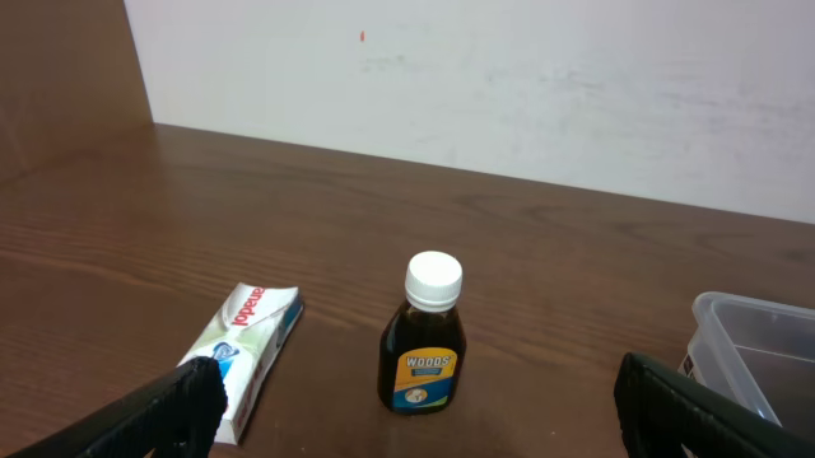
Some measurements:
If you covered the half of the photo that does show the part of the container at (751, 347), which half would stay visible, right or left? left
Turned upside down by a half turn, would the image show the container at (751, 347) in its right half? no
